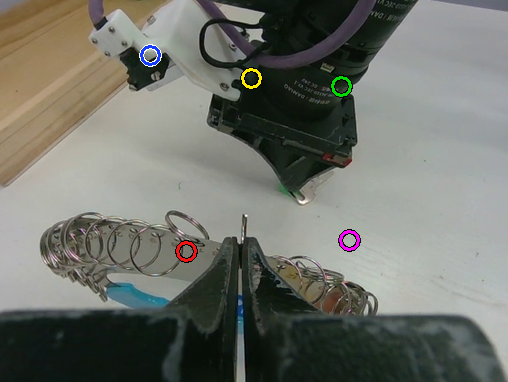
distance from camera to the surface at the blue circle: 7.8 inches
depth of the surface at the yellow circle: 8.6 inches
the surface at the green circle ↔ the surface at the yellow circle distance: 2.1 inches
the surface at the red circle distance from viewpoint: 6.0 inches
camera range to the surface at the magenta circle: 11.7 inches
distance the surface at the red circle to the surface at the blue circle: 4.6 inches
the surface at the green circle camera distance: 8.0 inches
